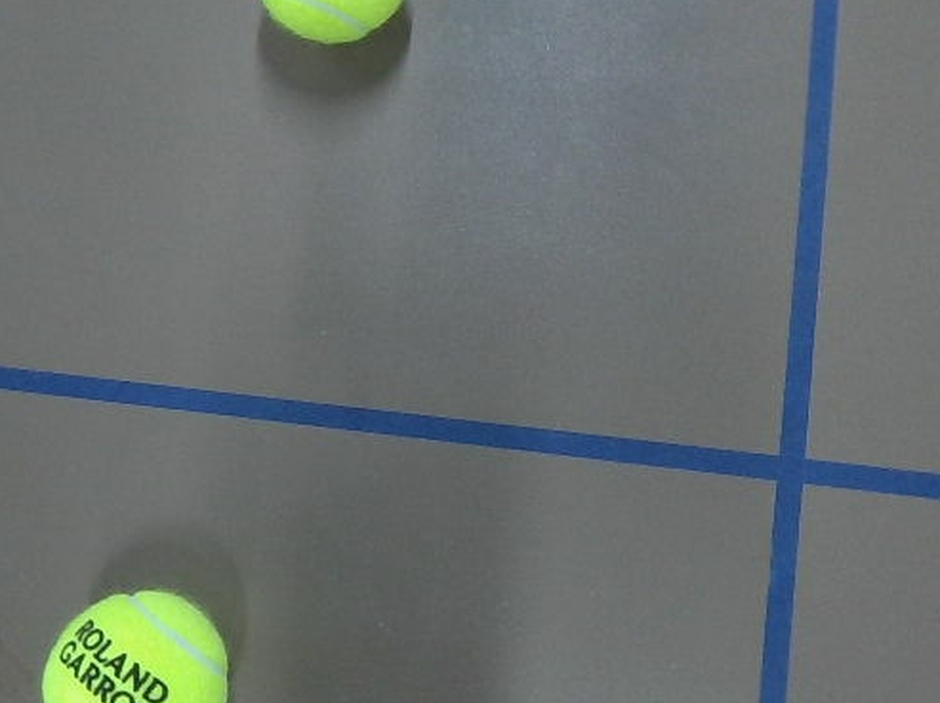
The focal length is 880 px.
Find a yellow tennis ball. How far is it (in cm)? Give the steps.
Pixel: (136, 669)
Endpoints: (44, 700), (226, 674)
Size in the image = sqrt((226 - 44)^2 + (700 - 674)^2) = 184 px
Physical size: about 6.5 cm
Depth = focal length * physical size / size in the image = 880 * 6.5 / 184 = 31.1 cm
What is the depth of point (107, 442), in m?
0.388
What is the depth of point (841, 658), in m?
0.345
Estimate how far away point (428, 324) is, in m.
0.378
